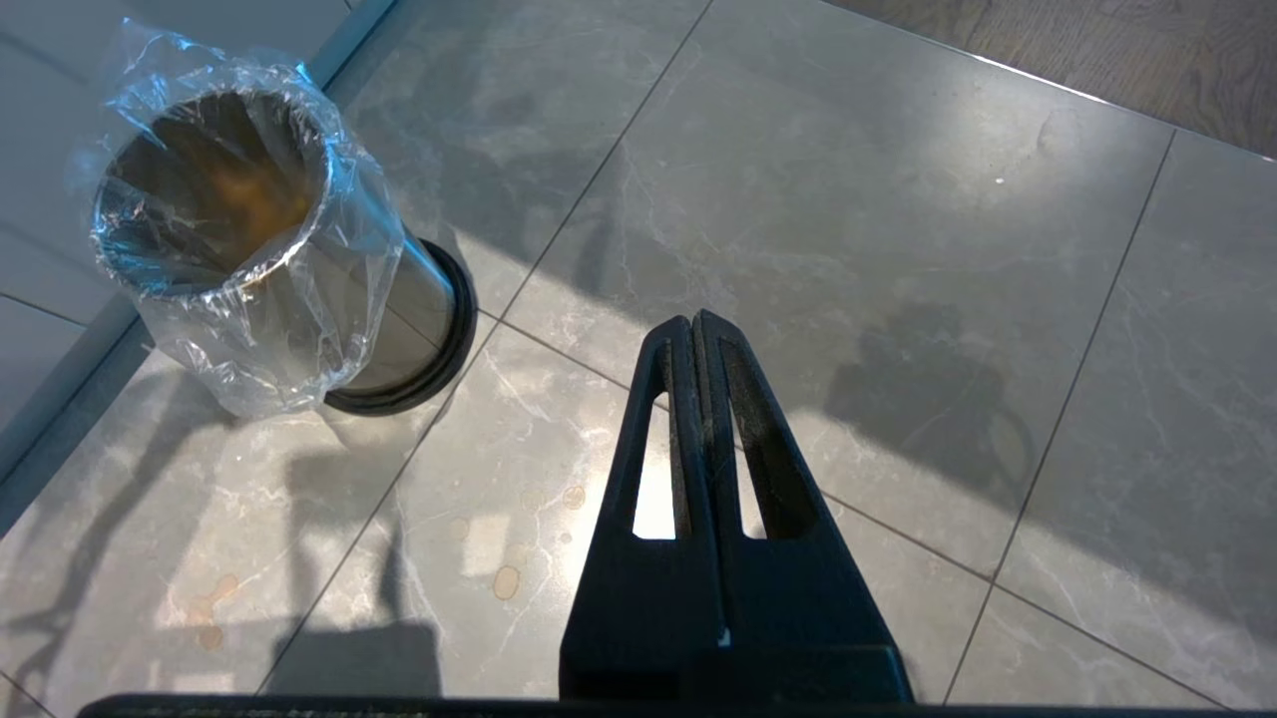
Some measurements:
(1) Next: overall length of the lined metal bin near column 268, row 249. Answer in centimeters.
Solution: about 35.2 cm
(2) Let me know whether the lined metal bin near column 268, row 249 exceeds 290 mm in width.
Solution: no
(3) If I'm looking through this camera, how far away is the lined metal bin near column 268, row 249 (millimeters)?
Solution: about 493 mm
